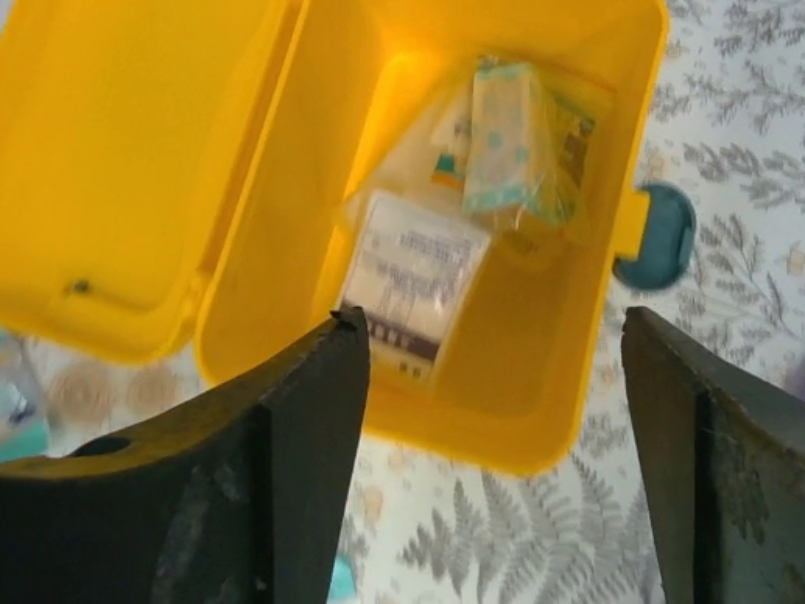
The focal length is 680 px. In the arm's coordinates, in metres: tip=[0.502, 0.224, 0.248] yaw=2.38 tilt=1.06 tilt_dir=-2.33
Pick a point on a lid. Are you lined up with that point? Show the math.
Lid: at (72, 238)
Spot straight below the gripper: (500, 348)
Gap right in the picture ~ -0.207 m
Gap up in the picture ~ 0.050 m
Picture right, in the arm's axes = (cos(yaw), sin(yaw)) = (cos(2.38), sin(2.38)) = (-0.724, 0.690)
Picture up, in the arm's axes = (-sin(yaw), cos(yaw)) = (-0.690, -0.724)
Move = gap right * picture right + gap up * picture up = -0.207 * (-0.724, 0.690) + 0.050 * (-0.690, -0.724) = (0.115, -0.179) m
Target = tip + move = (0.502, 0.224) + (0.115, -0.179) = (0.617, 0.045) m
Distance to move = sqrt(0.115**2 + (-0.179)**2) = 0.213 m
Lined up (within 0.02 m)? 0.213 >= 0.02, so no
